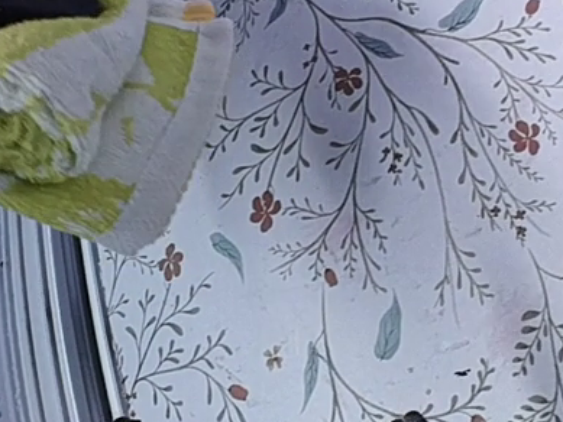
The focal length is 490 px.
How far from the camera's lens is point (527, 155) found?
17.7 cm

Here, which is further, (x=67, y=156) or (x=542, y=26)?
(x=542, y=26)

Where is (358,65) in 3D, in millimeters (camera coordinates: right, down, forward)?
(37, -69, 226)

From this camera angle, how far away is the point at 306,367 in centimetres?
20.6

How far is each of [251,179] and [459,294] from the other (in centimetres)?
11.6

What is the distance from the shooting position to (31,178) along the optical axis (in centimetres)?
12.4

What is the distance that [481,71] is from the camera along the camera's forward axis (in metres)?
0.19

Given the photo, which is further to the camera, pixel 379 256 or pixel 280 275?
pixel 280 275

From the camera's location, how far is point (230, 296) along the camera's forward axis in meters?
0.23

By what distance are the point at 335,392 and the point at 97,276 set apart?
0.17 m

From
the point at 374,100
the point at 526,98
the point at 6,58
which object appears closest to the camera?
the point at 6,58

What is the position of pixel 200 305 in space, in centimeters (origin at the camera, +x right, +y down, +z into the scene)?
(-4.0, 4.8, 24.3)

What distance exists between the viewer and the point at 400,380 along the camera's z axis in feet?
0.60

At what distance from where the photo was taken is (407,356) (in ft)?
0.61

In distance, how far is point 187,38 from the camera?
0.503ft

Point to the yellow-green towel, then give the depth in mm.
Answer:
(77, 83), 120 mm

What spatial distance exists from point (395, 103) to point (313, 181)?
0.05m

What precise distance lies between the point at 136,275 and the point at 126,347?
42 millimetres
